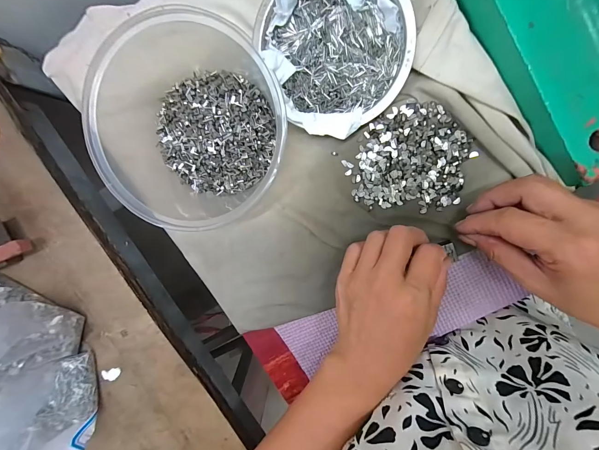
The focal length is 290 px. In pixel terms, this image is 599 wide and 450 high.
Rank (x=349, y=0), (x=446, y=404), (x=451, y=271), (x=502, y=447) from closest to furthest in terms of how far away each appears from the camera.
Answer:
(x=502, y=447) → (x=446, y=404) → (x=349, y=0) → (x=451, y=271)

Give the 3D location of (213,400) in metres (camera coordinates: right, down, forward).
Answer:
(-0.085, 0.174, 0.287)

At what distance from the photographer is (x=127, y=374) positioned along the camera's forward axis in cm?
29.0

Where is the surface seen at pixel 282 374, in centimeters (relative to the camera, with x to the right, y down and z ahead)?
(-1.8, 16.2, 31.0)

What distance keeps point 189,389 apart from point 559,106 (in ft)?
1.260

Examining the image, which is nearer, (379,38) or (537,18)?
(537,18)

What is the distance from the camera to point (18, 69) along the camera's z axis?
28.2 cm

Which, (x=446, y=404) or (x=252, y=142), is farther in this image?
(x=252, y=142)

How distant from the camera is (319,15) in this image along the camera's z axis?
8.97 inches

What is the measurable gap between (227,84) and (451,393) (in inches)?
11.57

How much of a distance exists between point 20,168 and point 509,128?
40.8 centimetres

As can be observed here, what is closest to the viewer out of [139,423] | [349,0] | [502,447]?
[502,447]

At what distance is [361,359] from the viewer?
212 millimetres

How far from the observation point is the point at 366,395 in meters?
0.209

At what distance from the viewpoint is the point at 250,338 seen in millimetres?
304

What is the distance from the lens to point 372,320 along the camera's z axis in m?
0.204

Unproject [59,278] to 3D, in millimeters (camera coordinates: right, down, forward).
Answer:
(-231, 52, 283)

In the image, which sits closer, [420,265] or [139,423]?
[420,265]

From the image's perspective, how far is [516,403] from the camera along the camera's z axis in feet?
0.624

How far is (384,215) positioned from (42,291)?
1.099 feet

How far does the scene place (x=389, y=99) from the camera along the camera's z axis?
0.723 ft

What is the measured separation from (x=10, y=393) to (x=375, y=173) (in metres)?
0.366

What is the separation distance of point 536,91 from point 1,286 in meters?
0.465
